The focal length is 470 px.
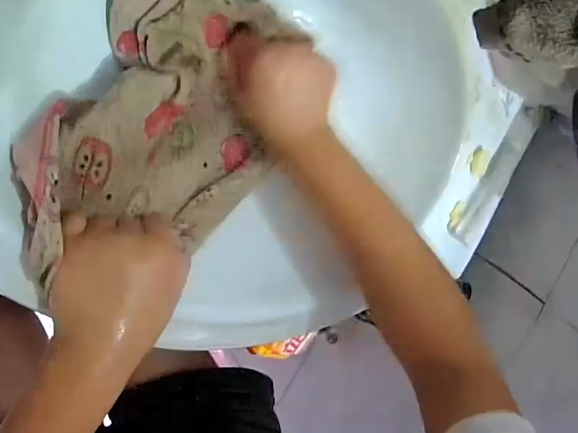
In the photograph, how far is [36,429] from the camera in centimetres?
21.6

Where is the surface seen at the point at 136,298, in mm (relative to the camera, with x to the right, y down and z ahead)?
(-89, 49, 260)

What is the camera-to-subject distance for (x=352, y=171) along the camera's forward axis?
1.100ft

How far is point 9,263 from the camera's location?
9.36 inches

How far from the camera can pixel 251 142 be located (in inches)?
15.04

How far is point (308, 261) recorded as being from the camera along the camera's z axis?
382mm

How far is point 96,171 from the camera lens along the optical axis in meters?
0.277

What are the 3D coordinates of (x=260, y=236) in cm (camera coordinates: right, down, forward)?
(-2.4, 1.6, 38.2)

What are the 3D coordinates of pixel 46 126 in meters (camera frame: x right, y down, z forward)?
(-0.143, -0.056, 0.246)

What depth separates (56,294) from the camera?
23.3 centimetres

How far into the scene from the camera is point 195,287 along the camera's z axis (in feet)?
1.231

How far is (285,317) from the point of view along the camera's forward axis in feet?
1.266
